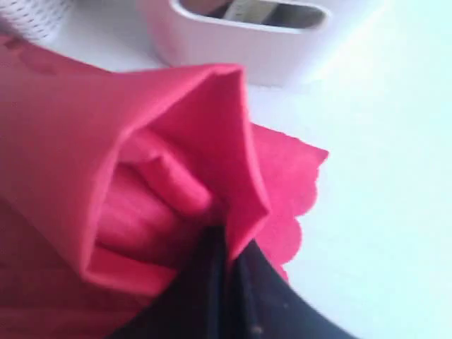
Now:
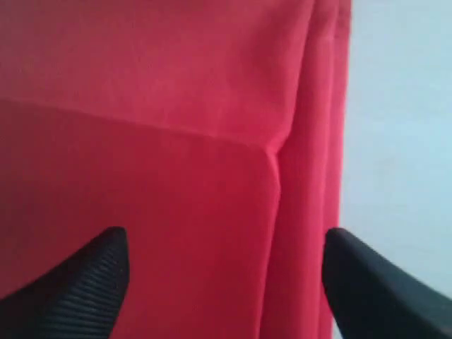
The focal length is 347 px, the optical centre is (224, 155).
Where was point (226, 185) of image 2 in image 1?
out of view
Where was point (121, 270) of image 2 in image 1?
on the gripper
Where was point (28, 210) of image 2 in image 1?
out of view
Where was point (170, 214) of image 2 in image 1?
out of view
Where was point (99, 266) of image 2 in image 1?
on the gripper
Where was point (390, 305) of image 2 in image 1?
on the gripper
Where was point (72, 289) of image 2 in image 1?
on the gripper
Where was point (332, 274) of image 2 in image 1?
on the gripper
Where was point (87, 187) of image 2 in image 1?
out of view
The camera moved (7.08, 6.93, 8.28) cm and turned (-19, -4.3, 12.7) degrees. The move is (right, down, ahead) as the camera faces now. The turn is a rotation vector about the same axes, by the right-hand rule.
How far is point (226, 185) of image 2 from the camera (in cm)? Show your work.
In image 1: out of view, so can't triangulate
Depth ≈ 18.4 cm
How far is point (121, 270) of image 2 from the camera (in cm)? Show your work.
In image 1: it moves with the camera, so can't triangulate
Depth ≈ 11.1 cm
